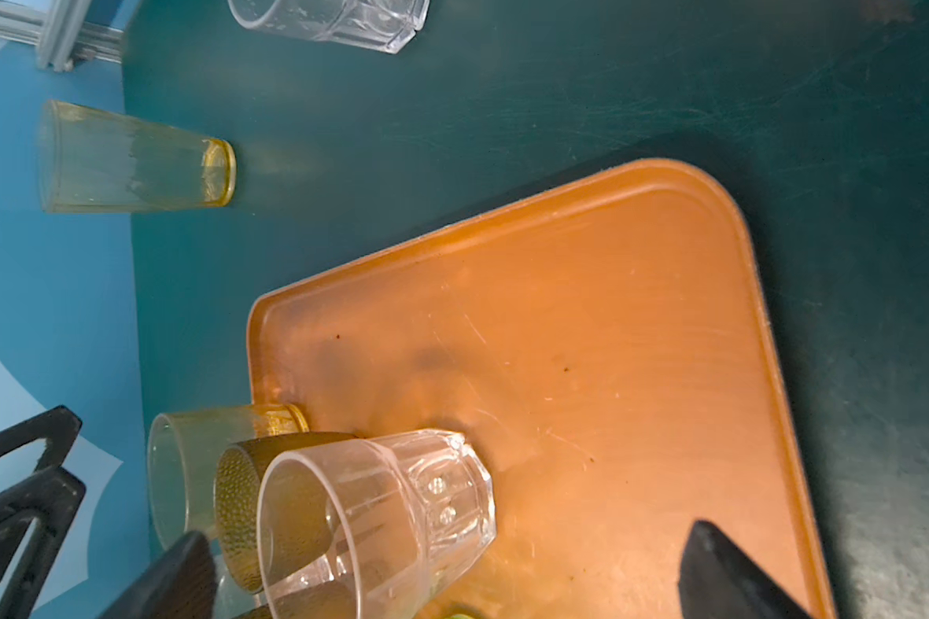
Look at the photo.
the tray at (616, 392) L-R distance from jaws (mm; count right as positive): 77
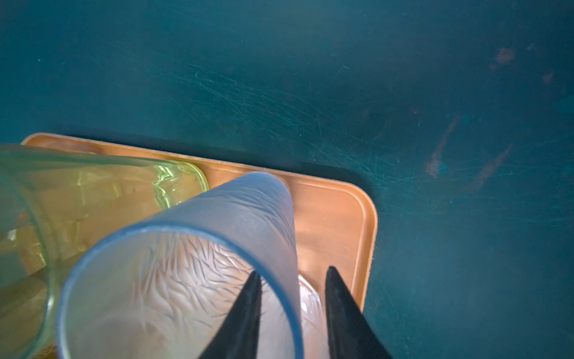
the tray at (341, 211) L-R distance from jaws (mm; use signs: + is right): 54
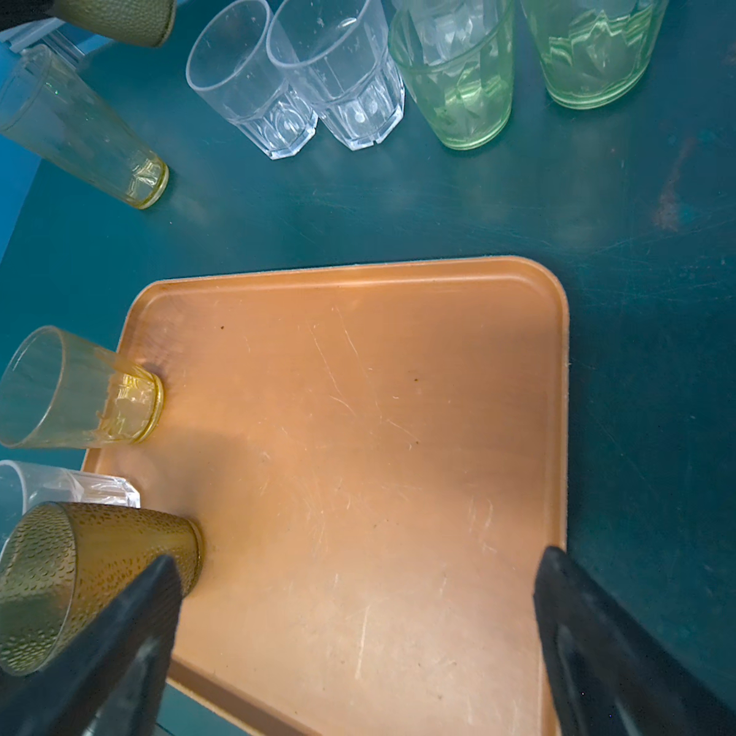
the orange tray at (361, 414) L-R distance from jaws (mm; use signs: + is right): 13
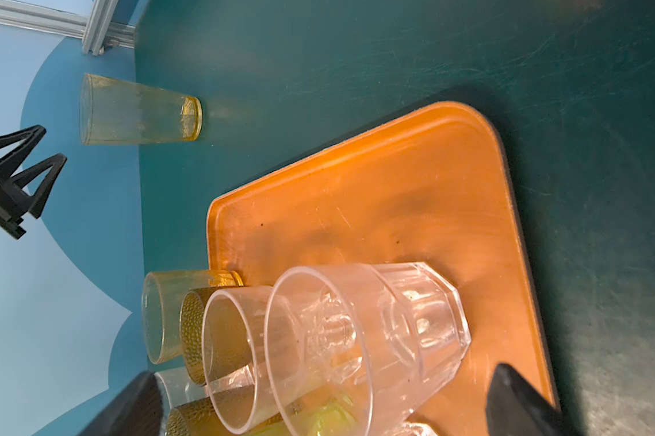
the orange-brown tray at (386, 185) L-R distance from jaws (mm; use signs: + is right): 53
